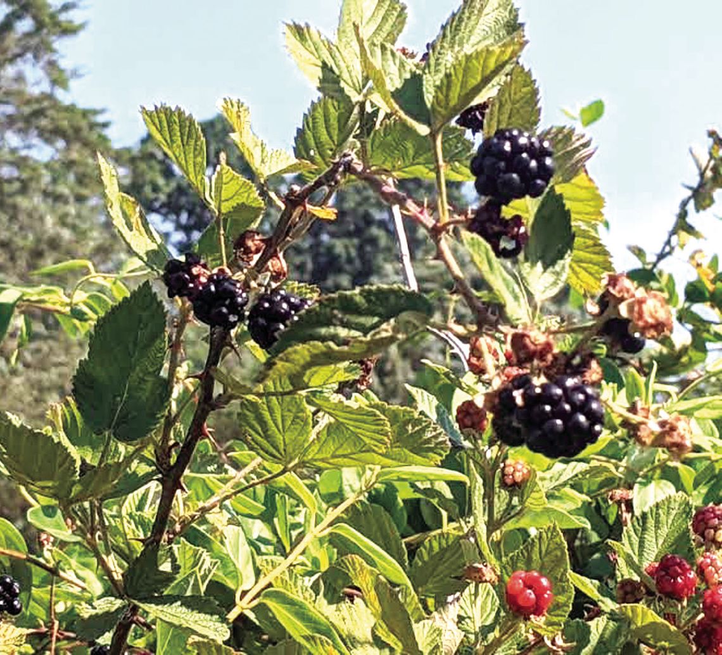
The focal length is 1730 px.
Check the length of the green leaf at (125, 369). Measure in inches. 1.7 in
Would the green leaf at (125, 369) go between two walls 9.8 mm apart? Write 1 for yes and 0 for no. 0
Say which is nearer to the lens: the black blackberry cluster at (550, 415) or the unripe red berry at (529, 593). The black blackberry cluster
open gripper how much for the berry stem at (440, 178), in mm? 2 mm
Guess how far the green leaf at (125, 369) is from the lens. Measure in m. 0.469 m
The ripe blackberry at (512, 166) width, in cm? 1.7 cm
